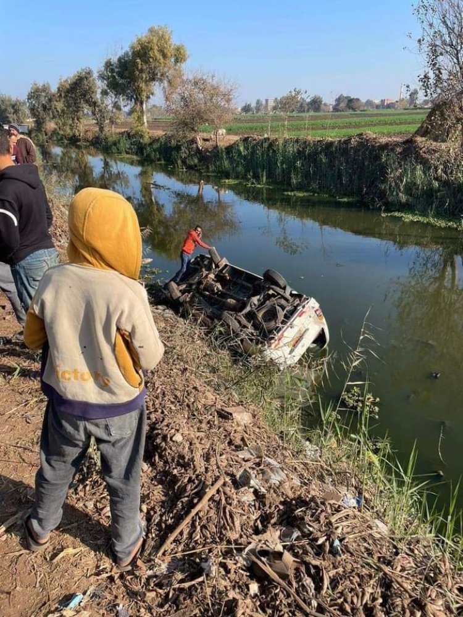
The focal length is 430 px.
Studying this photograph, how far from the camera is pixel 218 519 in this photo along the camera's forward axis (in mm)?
2371

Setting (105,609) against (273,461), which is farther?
(273,461)

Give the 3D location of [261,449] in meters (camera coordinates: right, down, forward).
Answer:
(0.21, 1.01, 3.09)

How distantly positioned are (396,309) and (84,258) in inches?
303

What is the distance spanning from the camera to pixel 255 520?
2.41 meters

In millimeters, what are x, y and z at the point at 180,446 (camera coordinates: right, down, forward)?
(-352, 954, 2977)

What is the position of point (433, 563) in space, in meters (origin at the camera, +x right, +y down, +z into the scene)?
(1.08, 1.36, 2.30)

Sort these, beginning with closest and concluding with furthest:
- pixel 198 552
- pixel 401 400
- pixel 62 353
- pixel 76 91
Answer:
pixel 62 353 → pixel 198 552 → pixel 401 400 → pixel 76 91

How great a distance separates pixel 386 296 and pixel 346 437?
5.11 metres

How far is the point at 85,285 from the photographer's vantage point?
178 cm

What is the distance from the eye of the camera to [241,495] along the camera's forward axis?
2531 mm

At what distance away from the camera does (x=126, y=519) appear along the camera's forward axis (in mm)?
2182

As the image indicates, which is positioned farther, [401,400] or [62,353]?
[401,400]

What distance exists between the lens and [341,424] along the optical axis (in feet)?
17.2

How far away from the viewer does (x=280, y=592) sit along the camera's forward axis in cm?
200

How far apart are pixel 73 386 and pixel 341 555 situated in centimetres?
155

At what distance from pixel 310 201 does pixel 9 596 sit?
58.9ft

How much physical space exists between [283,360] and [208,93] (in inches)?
1056

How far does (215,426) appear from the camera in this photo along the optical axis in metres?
3.30

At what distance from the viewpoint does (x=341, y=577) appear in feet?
6.82

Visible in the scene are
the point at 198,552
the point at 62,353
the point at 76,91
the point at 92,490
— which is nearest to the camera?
the point at 62,353

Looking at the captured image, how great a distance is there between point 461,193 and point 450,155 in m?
1.57
